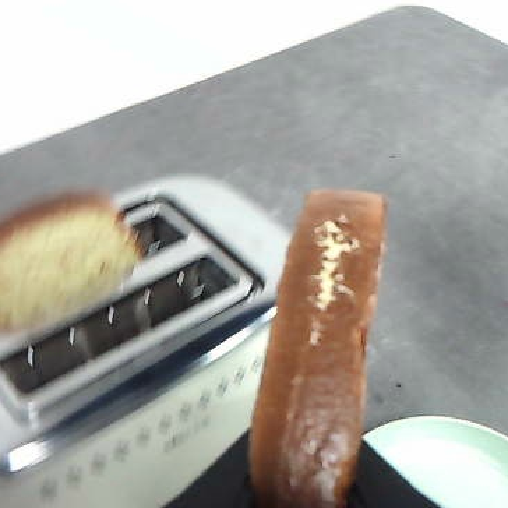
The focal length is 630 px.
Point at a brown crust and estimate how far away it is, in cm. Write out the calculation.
Position in the image: (318, 349)
Endpoints: (254, 412), (361, 420)
Size in pixels = √((361 - 254)² + (420 - 412)²) = 107 px
Actual size ≈ 1.6 cm
Depth = focal length · actual size / size in pixels = 630 · 1.6 / 107 = 9.4 cm
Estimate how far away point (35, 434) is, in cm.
31.0
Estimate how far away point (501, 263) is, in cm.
67.0
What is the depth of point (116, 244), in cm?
38.8
